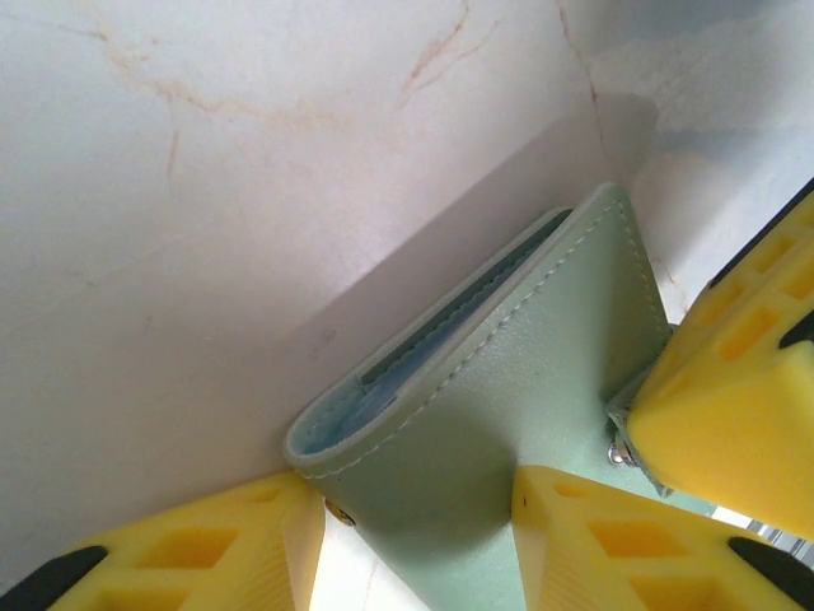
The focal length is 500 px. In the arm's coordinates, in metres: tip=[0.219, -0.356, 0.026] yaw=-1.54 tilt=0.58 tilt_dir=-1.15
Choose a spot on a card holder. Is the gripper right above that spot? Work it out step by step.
Card holder: pixel (508, 369)
Spot straight below the gripper: (415, 491)
Gap right in the picture ≈ 0.014 m
Gap up in the picture ≈ 0.025 m
Picture right, in the arm's axes = (cos(yaw), sin(yaw)) = (cos(-1.54), sin(-1.54)) = (0.031, -1.000)
Picture up, in the arm's axes = (-sin(yaw), cos(yaw)) = (1.000, 0.031)
Move = gap right * picture right + gap up * picture up = 0.014 * (0.031, -1.000) + 0.025 * (1.000, 0.031) = (0.025, -0.013) m
Goal = tip + move = (0.219, -0.356) + (0.025, -0.013) = (0.244, -0.369) m
Length of the move = sqrt(0.025^2 + (-0.013)^2) = 0.028 m
Lined up (within 0.02 m)? 0.028 >= 0.02, so no
